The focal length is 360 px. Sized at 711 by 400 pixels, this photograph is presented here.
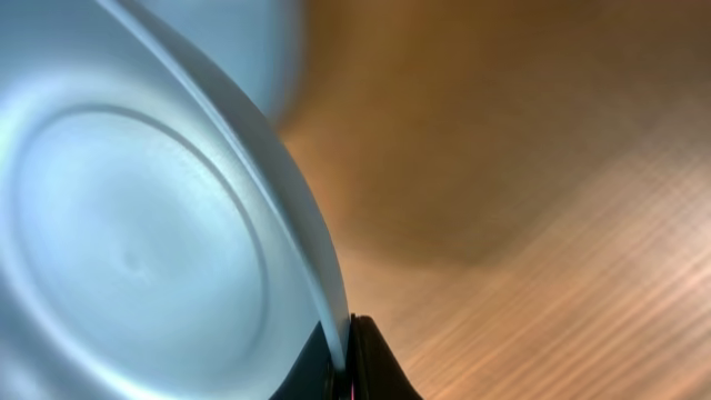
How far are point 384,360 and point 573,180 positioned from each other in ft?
0.72

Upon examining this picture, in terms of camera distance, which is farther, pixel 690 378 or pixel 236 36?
pixel 236 36

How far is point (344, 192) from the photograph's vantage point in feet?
0.90

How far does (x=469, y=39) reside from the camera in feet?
0.82

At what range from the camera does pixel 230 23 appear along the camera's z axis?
0.991 ft

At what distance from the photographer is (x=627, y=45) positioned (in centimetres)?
22.3

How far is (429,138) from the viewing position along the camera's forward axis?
0.842 feet

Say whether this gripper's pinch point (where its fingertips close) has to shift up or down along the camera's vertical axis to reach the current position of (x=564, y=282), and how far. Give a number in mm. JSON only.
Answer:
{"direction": "down", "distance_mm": 20}

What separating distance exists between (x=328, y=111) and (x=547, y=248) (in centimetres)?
18.2

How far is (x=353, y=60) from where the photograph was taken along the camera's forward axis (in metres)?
0.27

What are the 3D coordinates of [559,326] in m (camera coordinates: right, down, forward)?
(0.135, 0.083, 0.233)

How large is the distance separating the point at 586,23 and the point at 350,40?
158 mm

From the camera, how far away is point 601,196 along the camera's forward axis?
0.23 meters

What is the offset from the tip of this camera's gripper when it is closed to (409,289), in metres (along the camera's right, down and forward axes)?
(0.041, 0.030, 0.165)

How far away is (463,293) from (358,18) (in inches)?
8.52

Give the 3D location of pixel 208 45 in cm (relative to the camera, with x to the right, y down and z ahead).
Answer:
(-12.4, -13.2, 30.8)

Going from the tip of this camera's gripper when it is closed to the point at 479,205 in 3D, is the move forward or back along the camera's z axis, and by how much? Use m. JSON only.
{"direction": "forward", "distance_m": 0.152}

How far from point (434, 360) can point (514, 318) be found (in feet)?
0.21

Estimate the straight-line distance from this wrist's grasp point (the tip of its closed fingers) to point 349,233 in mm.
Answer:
178

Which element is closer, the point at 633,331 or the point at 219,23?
the point at 633,331

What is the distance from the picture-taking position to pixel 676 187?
0.22m

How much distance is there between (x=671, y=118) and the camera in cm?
21.7

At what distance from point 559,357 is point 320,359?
0.23 metres

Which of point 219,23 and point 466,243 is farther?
point 219,23

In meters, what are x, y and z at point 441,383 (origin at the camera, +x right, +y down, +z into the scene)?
(0.063, 0.131, 0.253)
